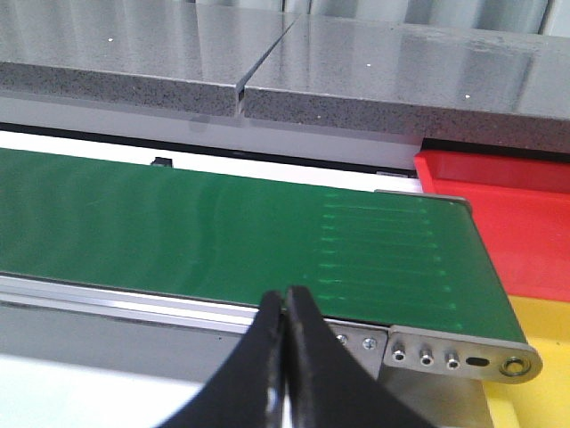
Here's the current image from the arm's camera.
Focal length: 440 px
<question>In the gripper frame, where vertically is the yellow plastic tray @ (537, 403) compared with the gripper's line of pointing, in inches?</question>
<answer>down: 5.8 inches</answer>
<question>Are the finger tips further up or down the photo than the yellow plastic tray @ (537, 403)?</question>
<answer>up</answer>
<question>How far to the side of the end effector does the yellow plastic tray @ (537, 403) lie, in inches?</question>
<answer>right: 6.3 inches</answer>
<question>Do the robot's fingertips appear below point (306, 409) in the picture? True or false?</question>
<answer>false</answer>
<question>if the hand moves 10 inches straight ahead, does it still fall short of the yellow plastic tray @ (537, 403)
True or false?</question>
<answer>false</answer>
